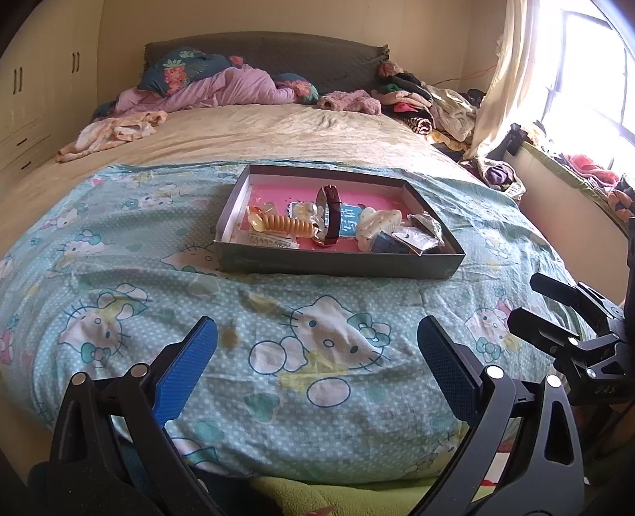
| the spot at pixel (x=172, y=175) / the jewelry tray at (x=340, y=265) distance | 39cm |
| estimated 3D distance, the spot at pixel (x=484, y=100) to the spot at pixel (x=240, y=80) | 179cm |
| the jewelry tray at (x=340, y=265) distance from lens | 26cm |
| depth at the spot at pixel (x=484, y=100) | 131cm |
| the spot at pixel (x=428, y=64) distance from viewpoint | 171cm |
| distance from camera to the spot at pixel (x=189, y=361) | 8cm |
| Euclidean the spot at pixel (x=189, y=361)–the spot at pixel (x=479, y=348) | 28cm |
